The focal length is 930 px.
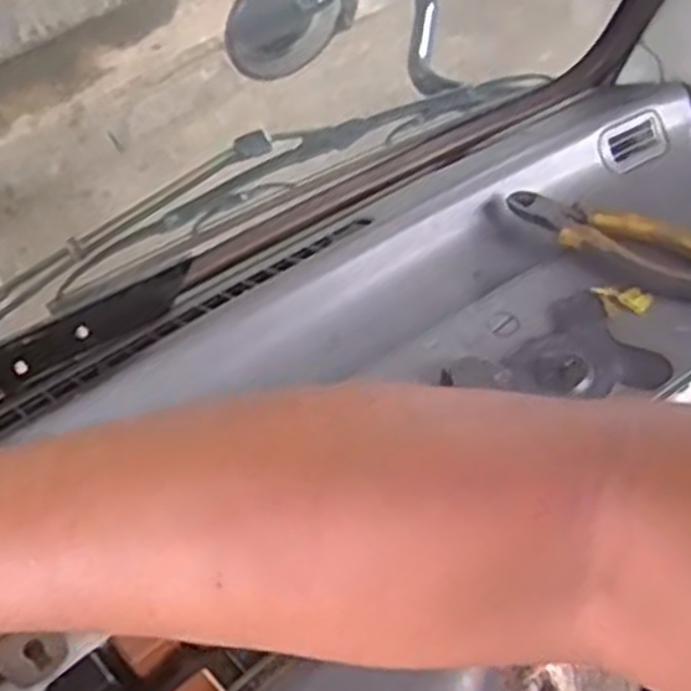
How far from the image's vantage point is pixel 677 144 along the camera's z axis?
72.2 cm

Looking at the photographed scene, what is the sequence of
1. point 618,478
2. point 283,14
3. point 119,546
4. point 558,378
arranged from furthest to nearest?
point 283,14, point 558,378, point 119,546, point 618,478

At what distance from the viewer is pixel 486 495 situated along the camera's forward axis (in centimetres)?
25.4

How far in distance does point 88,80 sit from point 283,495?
2630 millimetres

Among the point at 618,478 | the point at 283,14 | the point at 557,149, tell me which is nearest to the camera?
the point at 618,478

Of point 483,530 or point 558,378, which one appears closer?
point 483,530

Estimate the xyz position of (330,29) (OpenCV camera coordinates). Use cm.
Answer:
(-1.4, -34.3, 101.6)

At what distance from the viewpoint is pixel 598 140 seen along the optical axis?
0.698m

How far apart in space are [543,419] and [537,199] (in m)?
0.406

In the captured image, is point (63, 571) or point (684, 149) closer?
point (63, 571)

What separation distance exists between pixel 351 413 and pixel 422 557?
5.0 centimetres

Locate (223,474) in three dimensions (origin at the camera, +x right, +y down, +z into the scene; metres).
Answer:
(-0.035, 0.038, 0.276)

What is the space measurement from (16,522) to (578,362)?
1.198ft

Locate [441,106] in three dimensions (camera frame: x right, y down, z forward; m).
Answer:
(0.083, -0.204, 0.789)

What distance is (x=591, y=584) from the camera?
0.859 feet

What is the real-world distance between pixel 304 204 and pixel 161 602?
1.581 feet

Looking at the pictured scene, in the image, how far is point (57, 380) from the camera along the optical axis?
0.620 meters

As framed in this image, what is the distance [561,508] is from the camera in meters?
0.251

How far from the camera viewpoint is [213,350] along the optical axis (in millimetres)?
568

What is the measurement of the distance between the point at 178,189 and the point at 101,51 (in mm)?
2223

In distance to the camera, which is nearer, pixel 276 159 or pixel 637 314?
pixel 637 314

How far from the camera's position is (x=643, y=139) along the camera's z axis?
71.4cm

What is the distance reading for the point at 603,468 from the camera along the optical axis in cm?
25.2
